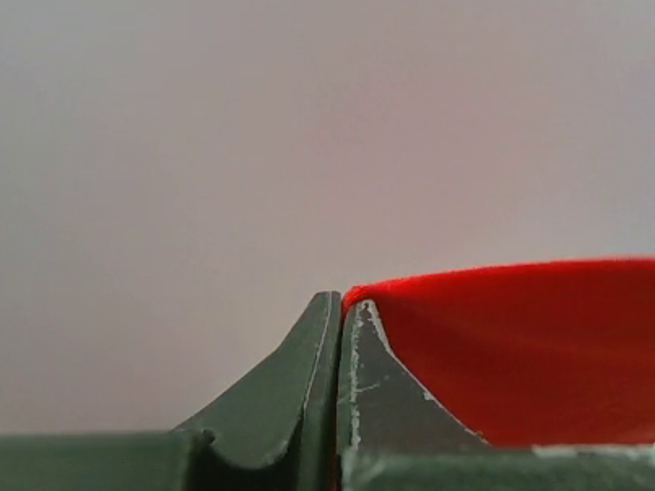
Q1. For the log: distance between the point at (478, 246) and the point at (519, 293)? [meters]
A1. 0.741 meters

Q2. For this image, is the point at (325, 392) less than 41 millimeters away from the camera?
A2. no

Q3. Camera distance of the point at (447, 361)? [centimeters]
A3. 15.7 centimeters

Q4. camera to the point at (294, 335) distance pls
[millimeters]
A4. 115 millimeters

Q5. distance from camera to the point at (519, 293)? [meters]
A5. 0.146 meters

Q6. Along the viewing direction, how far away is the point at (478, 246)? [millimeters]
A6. 869 millimeters

